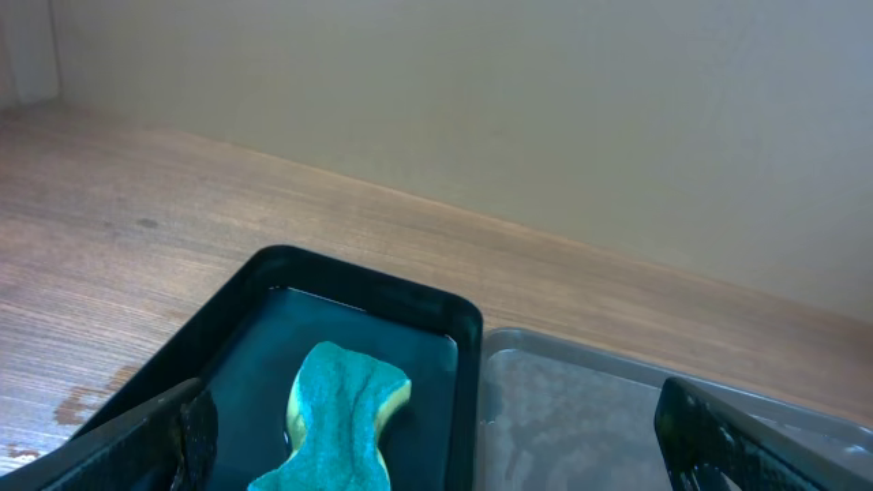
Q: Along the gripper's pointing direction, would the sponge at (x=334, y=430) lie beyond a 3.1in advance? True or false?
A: True
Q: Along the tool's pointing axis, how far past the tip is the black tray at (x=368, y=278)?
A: Roughly 9.5in
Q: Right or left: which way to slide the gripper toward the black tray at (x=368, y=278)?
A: Left
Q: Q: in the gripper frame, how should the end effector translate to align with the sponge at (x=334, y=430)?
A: Left: 2.2in, down: 4.8in
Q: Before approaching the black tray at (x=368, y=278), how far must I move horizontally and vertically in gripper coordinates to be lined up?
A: Left: 2.2in, down: 4.3in
